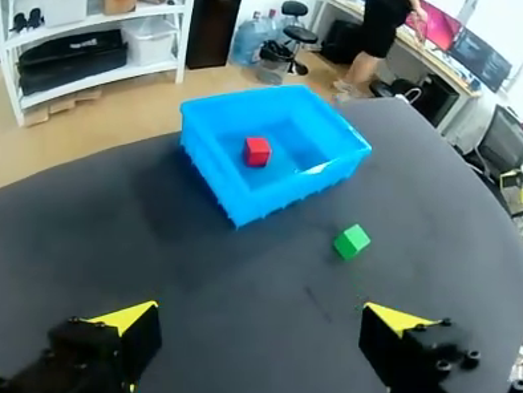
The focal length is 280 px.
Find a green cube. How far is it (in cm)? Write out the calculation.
Location: (355, 239)
Edge pixels: (339, 254), (363, 229)
Apparent span = sqrt((363 - 339)**2 + (254 - 229)**2) = 35 px
True span ~ 4.4 cm
Depth = focal length * true span / apparent span = 280 * 4.4 / 35 = 35.2 cm
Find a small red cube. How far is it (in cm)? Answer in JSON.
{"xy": [256, 146], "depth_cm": 37.0}
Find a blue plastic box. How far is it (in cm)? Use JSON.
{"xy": [319, 149], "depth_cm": 45.5}
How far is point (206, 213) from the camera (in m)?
0.33
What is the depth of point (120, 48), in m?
1.34
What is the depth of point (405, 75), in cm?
230.3
